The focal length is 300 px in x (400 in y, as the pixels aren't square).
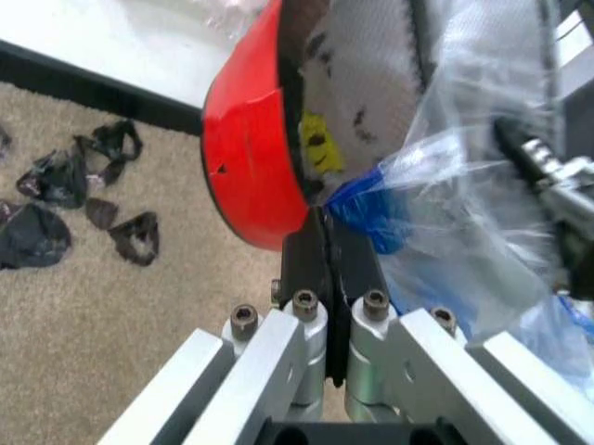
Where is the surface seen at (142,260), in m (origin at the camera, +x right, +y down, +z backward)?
(-0.214, 0.038, -0.422)

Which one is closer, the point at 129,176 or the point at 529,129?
the point at 529,129

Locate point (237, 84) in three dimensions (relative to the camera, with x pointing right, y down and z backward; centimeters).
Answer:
(-4.6, -8.4, -24.1)

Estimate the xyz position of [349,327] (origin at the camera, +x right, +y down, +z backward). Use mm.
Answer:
(17, 25, -97)

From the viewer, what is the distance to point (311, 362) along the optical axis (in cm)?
9.1

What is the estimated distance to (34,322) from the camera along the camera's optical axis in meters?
0.329

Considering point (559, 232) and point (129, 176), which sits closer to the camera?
point (559, 232)

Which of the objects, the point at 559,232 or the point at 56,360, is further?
the point at 56,360

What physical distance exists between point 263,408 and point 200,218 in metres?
0.465

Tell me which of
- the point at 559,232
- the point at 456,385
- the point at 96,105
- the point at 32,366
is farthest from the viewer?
the point at 96,105

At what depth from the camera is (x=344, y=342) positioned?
3.89 inches

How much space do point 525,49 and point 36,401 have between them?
531mm

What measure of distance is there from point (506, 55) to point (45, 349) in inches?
19.99

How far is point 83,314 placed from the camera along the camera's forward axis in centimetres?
35.8

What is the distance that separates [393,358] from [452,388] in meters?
0.021

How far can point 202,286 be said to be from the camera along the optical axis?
465mm

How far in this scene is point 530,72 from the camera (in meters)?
0.260

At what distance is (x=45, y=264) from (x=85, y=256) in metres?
0.040

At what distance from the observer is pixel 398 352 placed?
0.080m

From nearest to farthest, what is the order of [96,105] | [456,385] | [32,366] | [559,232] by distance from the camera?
1. [456,385]
2. [559,232]
3. [32,366]
4. [96,105]

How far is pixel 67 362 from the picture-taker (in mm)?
335

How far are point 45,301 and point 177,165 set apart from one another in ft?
0.773

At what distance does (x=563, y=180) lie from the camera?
210mm
